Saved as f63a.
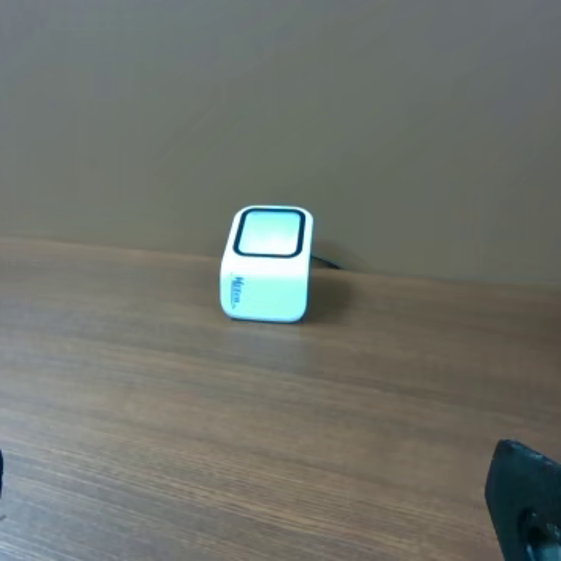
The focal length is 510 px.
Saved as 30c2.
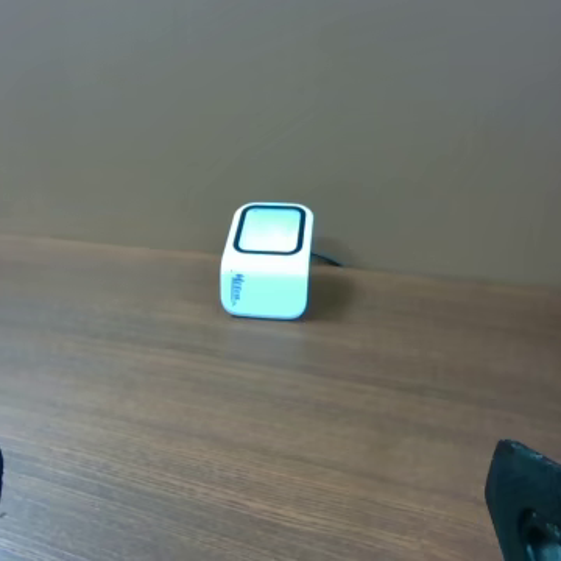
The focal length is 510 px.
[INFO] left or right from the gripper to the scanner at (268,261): Right
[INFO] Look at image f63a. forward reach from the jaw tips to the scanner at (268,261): 40.5 centimetres
